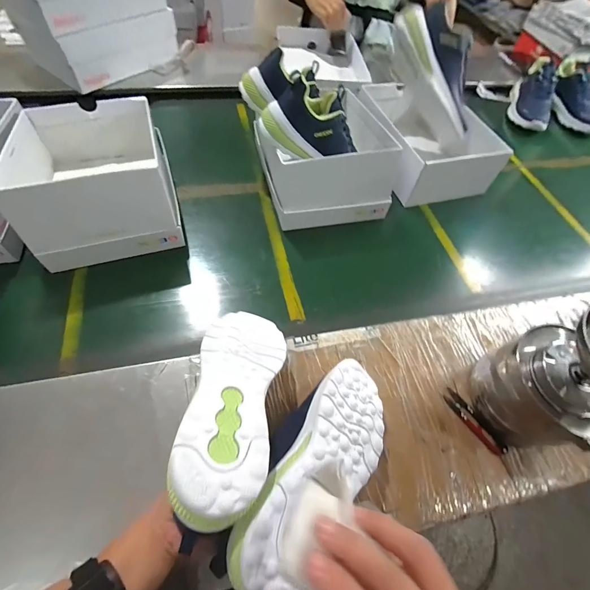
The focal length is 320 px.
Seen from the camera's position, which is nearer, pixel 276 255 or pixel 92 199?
pixel 92 199

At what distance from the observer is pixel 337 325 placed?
1.743 feet

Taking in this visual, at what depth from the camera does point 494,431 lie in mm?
433

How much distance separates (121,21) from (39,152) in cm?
44.5

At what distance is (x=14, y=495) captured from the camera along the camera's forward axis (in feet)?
1.243

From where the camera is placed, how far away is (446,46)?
591 millimetres

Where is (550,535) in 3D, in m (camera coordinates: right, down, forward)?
(0.775, 0.729, 0.961)

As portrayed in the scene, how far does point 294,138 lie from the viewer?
55.2 cm

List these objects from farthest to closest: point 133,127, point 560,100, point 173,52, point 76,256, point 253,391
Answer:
point 560,100 → point 173,52 → point 133,127 → point 76,256 → point 253,391

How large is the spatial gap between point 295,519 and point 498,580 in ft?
4.128

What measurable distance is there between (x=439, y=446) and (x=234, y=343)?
31.0 cm

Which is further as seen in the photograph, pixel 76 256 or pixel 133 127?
pixel 133 127

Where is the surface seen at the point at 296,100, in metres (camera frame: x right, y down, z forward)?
(0.003, -0.326, 0.532)

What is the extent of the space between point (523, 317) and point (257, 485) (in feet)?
1.750

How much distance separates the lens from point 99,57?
0.794 metres

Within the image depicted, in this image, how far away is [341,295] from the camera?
0.566m

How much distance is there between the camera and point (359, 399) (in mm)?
397

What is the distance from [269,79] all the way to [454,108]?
358 millimetres

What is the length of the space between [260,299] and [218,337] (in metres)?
0.184

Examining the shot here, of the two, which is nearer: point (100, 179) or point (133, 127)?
point (100, 179)

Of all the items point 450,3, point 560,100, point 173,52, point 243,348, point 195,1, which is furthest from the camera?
point 195,1

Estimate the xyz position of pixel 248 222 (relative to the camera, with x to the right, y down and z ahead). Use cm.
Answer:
(-9.5, -15.0, 65.6)

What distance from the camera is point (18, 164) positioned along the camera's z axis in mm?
541
